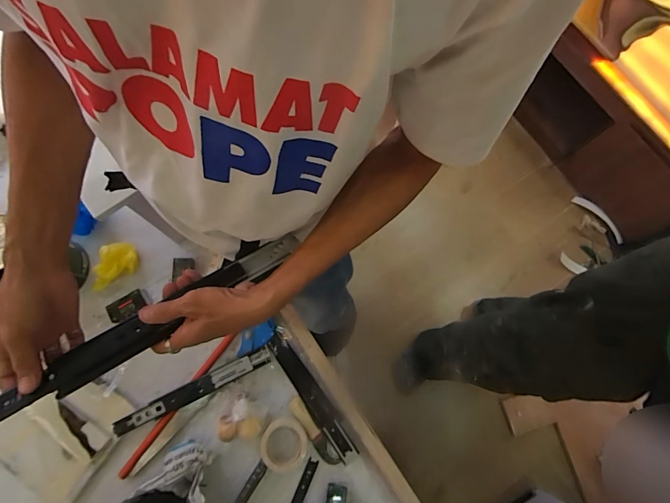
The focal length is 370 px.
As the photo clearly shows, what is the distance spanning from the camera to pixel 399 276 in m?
1.383

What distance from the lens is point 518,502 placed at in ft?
3.943

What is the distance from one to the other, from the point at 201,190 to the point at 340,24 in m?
0.201

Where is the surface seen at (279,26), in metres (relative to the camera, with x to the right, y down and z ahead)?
(-0.026, -0.107, 0.172)

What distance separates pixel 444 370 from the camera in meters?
1.011

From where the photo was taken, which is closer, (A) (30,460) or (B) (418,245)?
(A) (30,460)

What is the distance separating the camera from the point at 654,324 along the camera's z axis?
48.9 centimetres

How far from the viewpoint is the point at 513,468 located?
124.1cm

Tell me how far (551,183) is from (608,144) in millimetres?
250

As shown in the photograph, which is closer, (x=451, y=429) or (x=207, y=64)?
(x=207, y=64)

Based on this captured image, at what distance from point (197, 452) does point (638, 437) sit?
4.278ft

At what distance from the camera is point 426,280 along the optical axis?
137.1 centimetres

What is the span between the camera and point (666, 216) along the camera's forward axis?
1159 mm

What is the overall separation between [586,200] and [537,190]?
0.604 feet

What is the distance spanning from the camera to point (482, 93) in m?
0.235

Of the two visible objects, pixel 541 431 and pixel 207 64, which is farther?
pixel 541 431

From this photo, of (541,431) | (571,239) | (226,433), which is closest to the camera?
(226,433)

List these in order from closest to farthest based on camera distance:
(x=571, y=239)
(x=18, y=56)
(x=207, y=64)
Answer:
(x=207, y=64)
(x=18, y=56)
(x=571, y=239)

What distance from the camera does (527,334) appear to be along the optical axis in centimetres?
69.9

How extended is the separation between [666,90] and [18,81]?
1464mm

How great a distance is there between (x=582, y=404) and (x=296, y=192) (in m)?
1.385

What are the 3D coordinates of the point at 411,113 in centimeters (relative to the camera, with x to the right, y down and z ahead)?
(6.1, -11.0, 29.0)

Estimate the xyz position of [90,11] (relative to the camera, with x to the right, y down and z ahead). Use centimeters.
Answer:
(-12.7, -12.5, 18.9)
